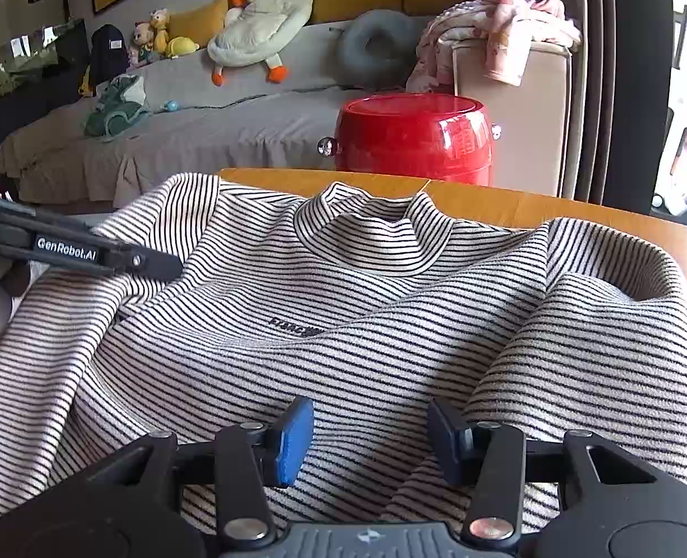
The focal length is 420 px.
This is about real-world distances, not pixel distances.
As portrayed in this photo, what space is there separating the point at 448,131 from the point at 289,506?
533 mm

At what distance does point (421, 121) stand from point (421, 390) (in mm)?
475

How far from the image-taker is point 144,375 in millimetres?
159

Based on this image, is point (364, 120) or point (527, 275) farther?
point (364, 120)

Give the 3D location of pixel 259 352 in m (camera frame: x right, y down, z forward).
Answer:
(-0.034, 0.030, 0.165)

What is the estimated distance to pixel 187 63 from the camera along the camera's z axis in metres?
1.677

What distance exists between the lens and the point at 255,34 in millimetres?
1429

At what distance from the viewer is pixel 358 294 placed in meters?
0.222

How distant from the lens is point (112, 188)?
136.2 cm

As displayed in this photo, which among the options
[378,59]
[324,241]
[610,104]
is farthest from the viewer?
[378,59]

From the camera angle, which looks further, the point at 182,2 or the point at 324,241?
the point at 182,2

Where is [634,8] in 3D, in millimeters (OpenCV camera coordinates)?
(787, -784, 759)

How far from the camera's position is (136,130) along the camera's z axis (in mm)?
1456

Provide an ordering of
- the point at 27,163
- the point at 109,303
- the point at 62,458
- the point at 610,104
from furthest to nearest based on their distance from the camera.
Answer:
the point at 27,163 > the point at 610,104 > the point at 109,303 > the point at 62,458

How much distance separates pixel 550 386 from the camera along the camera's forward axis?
0.127 m

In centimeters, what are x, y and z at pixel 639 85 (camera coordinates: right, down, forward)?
(84.9, -59.2, 89.3)

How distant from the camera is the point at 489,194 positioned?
0.350 m

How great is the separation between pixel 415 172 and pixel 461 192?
21.6 cm

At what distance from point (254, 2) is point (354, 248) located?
5.929 ft

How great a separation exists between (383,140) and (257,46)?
3.978 ft

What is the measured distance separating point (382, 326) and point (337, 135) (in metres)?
0.506

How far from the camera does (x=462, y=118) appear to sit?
54.7cm

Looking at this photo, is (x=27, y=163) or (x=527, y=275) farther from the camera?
(x=27, y=163)
